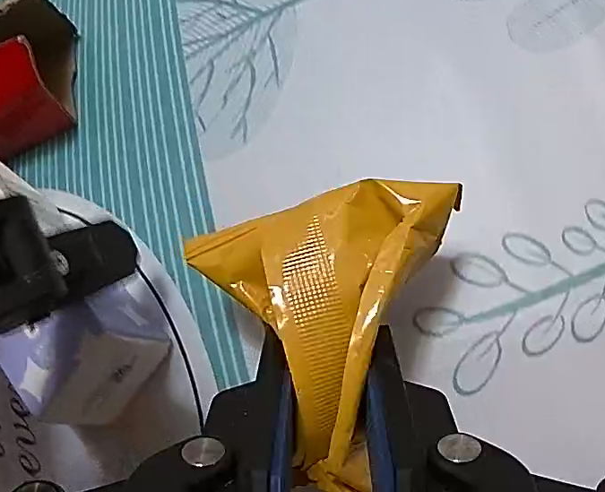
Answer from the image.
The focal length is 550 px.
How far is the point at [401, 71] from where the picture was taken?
6.3 inches
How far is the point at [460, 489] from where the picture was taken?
2.7 inches
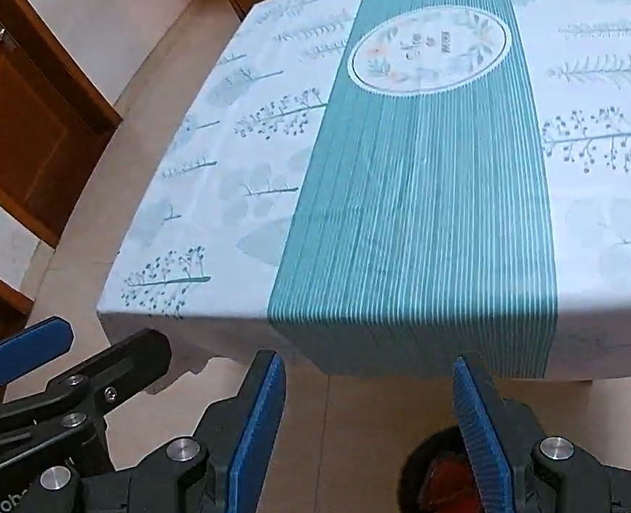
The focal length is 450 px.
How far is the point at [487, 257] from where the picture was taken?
13.0 inches
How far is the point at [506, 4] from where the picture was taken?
19.9 inches
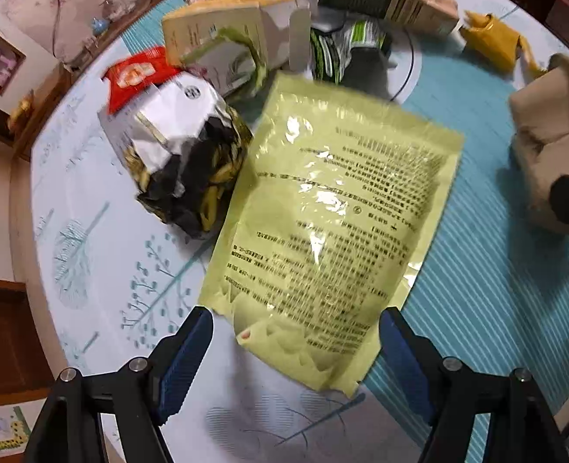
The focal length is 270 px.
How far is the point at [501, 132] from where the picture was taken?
5.1 inches
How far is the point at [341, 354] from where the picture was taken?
5.0 inches
